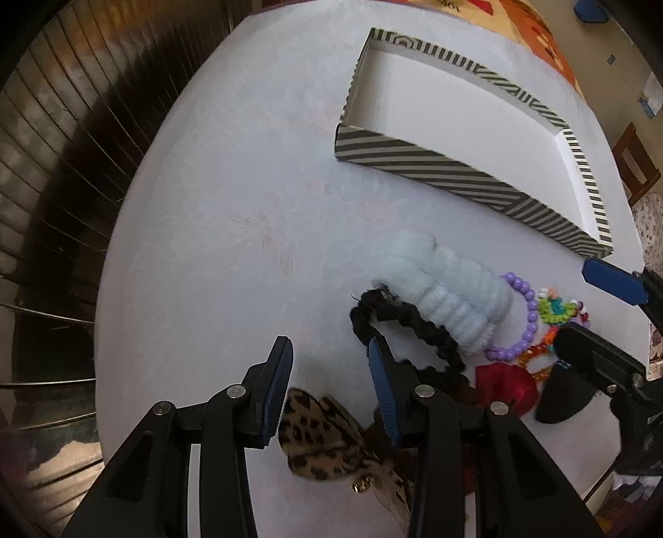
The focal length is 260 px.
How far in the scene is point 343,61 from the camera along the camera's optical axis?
8.27 inches

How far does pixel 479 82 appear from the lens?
0.215m

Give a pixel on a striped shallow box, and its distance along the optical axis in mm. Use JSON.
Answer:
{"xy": [419, 159], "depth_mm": 153}

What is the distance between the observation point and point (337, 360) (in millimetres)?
143

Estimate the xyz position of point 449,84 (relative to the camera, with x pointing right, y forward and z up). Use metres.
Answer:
(0.144, 0.219, 0.237)

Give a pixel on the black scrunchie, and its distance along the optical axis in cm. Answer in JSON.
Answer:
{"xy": [414, 327], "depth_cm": 11.7}

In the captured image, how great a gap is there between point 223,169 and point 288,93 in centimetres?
10.2

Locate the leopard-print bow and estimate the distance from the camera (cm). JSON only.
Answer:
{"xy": [327, 435], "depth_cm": 10.6}

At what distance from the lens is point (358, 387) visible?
141mm

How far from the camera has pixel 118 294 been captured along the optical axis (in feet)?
0.450

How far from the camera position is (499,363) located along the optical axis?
0.140 metres

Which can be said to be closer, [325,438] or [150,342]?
[325,438]

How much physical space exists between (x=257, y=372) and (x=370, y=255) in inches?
3.96

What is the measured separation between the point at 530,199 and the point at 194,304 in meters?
0.252

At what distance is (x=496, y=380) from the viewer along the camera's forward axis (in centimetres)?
13.5

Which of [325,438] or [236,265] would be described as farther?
[236,265]

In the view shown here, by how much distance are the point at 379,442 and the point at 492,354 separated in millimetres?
97

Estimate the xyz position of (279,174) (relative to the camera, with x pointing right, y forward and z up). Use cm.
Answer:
(-3.7, 16.8, 7.3)

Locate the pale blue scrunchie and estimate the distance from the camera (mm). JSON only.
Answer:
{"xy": [448, 290], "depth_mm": 123}

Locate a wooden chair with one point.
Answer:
[634, 162]

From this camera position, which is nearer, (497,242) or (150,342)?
(150,342)

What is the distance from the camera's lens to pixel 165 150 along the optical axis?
0.544 feet
